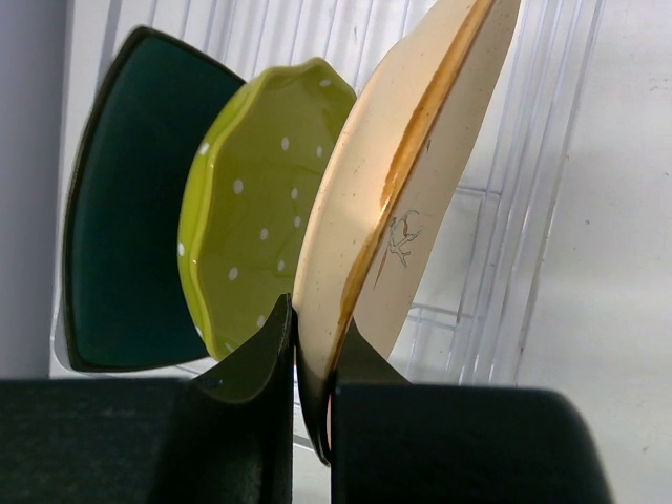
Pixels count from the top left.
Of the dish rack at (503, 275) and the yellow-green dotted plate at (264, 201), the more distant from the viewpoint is the dish rack.
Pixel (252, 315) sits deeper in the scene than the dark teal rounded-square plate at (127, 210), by four centimetres.
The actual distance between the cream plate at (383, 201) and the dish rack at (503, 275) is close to twenty-eight centimetres.
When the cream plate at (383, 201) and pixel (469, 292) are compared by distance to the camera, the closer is the cream plate at (383, 201).
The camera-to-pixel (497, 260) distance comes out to thirty-three centimetres.
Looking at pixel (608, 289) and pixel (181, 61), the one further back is pixel (608, 289).
